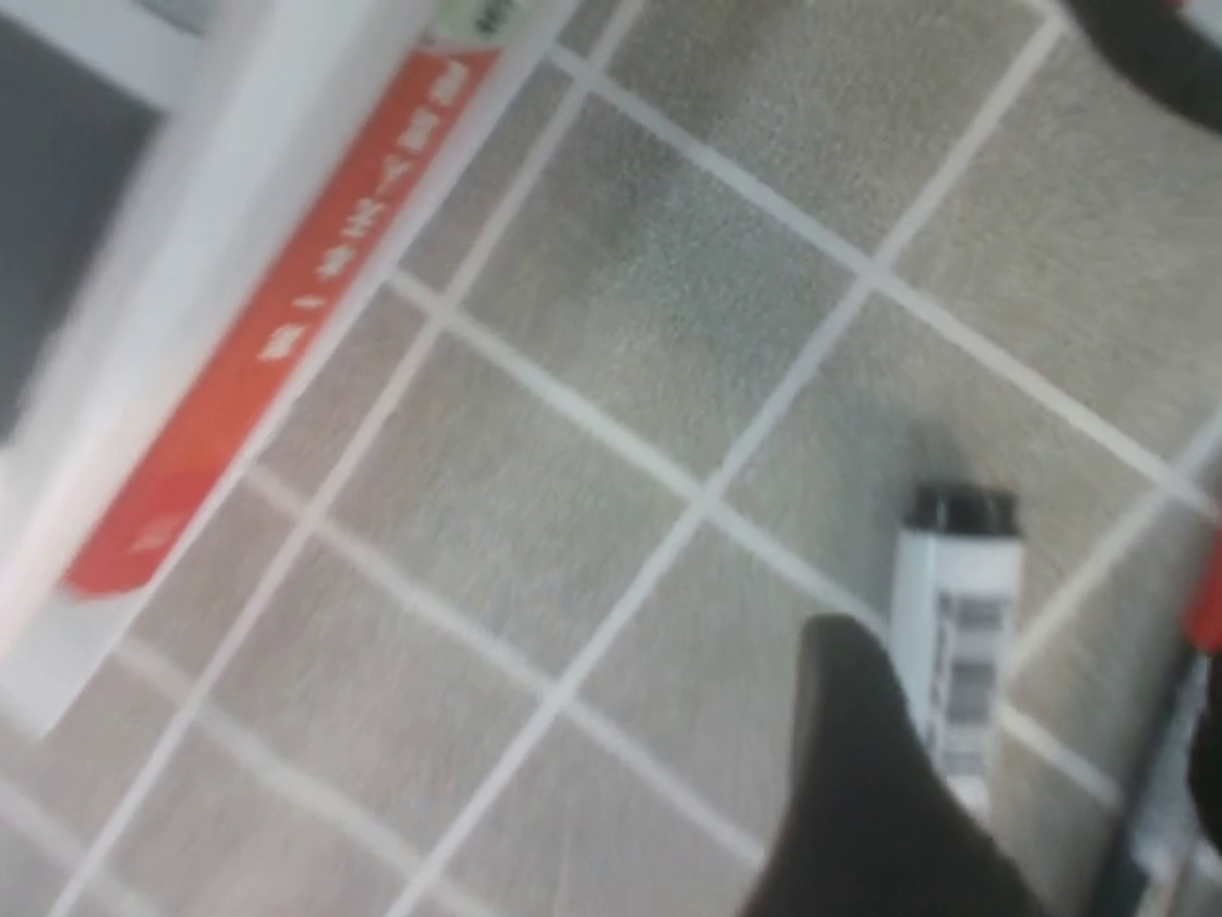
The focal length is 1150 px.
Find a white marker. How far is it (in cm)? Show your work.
Pixel: (953, 640)
Edges: (889, 635), (1000, 651)
Apparent size = sqrt((1000 - 889)^2 + (651 - 635)^2) = 112 px
Actual size ≈ 1.5 cm
Distance = focal length * actual size / apparent size = 1150 * 1.5 / 112 = 15.4 cm
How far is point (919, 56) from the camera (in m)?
0.15
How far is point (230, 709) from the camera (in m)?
0.19
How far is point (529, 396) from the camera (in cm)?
17.5
